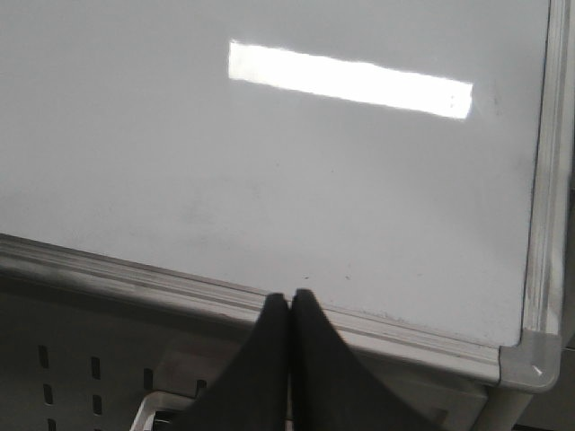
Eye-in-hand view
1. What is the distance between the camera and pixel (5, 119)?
25.2 cm
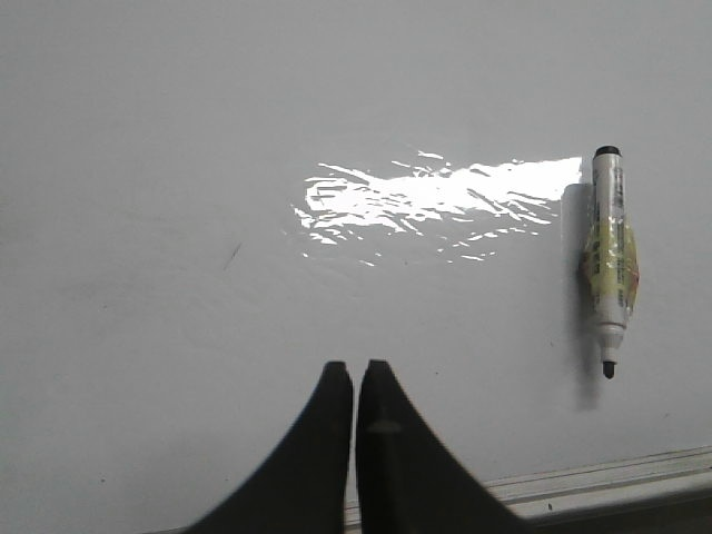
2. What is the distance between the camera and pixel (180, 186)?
27.5 cm
